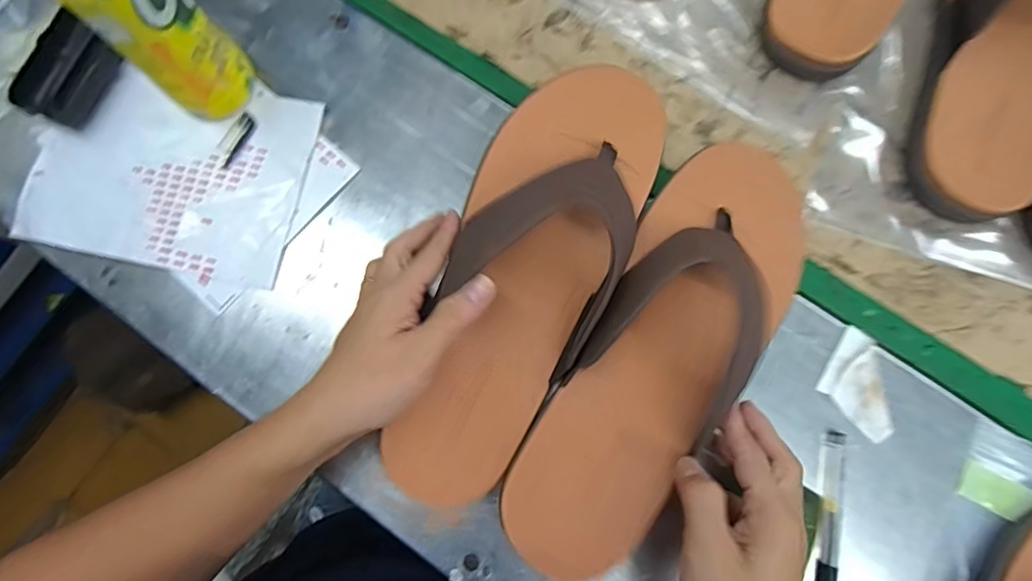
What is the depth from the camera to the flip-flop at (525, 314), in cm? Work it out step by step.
Opposite edges: (606, 66), (446, 508)
Actual span across the line of sight: about 29.7 cm
Span in the image = sqrt((606 - 446)^2 + (508 - 66)^2) = 470 px
Focal length: about 520 px
Distance from the camera = focal length * actual span / span in the image = 520 * 29.7 / 470 = 32.9 cm
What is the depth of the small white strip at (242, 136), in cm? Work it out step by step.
Opposite edges: (252, 117), (220, 167)
Actual span across the line of sight: about 4.5 cm
Span in the image = sqrt((252 - 220)^2 + (167 - 117)^2) = 59 px
Distance from the camera = focal length * actual span / span in the image = 520 * 4.5 / 59 = 39.7 cm
